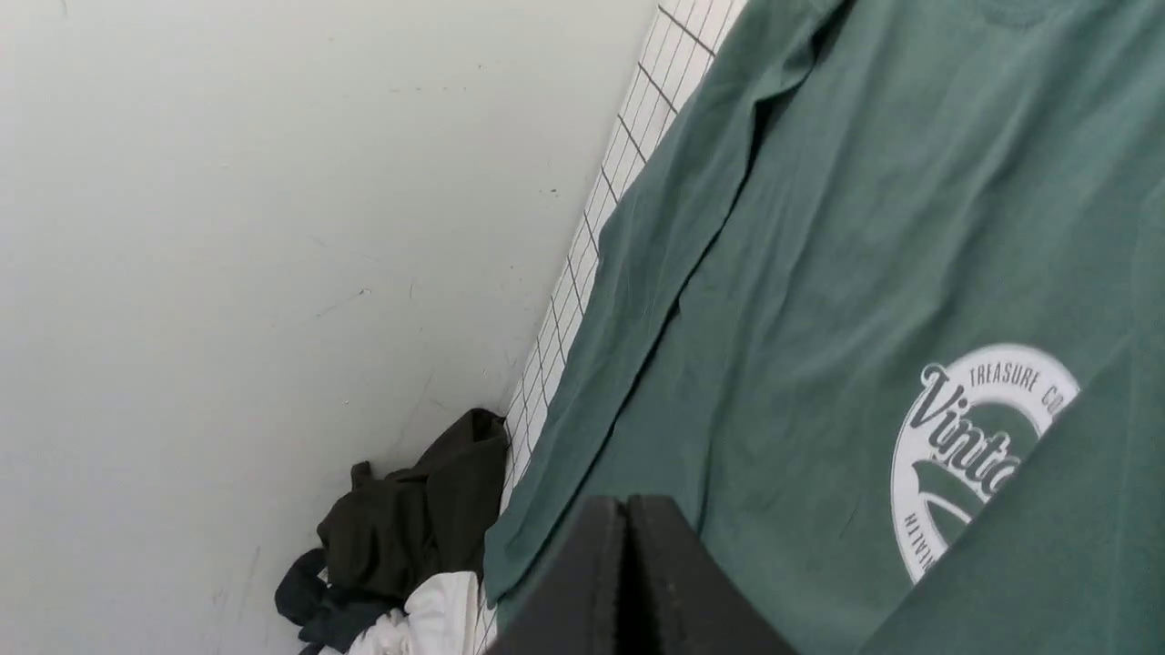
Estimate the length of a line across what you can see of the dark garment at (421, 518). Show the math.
Actual size ≈ 20.2 cm
Edge pixels: (327, 563), (503, 480)
Size in the image = √((503 − 327)² + (563 − 480)²) = 195 px
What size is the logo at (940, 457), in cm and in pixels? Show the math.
Actual size ≈ 7.5 cm
Edge pixels: (893, 518), (1027, 346)
Size in the image = √((1027 − 893)² + (518 − 346)²) = 218 px
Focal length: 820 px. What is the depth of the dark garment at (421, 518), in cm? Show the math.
Distance = focal length × actual size / size in the image = 820 × 20.2 / 195 = 84.9 cm
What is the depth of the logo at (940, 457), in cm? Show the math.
Distance = focal length × actual size / size in the image = 820 × 7.5 / 218 = 28.2 cm
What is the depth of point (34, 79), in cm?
66.1
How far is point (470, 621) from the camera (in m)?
0.790
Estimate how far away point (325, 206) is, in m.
0.763
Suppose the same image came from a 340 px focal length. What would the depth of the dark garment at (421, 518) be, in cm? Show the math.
Distance = focal length × actual size / size in the image = 340 × 20.2 / 195 = 35.2 cm
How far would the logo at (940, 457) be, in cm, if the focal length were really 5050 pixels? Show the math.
Distance = focal length × actual size / size in the image = 5050 × 7.5 / 218 = 173.7 cm
